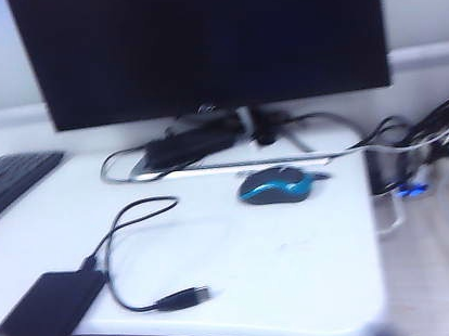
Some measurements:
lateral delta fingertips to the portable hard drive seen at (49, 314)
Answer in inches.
left 7.1
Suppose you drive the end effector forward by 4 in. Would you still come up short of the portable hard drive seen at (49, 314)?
yes
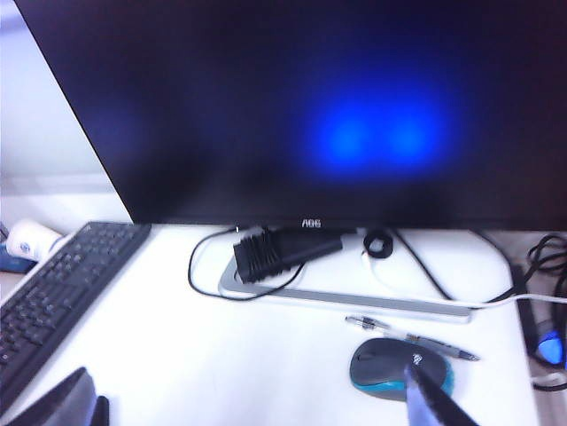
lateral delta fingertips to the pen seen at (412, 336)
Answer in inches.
right 5.3
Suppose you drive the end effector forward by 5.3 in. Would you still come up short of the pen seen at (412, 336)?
yes
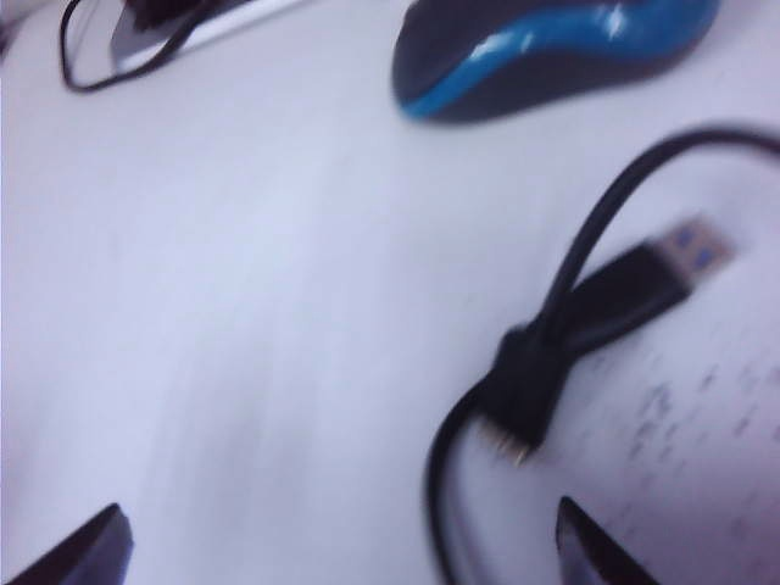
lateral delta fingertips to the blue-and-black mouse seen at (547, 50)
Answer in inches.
right 1.8
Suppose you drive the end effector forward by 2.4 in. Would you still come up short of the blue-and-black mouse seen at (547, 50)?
yes
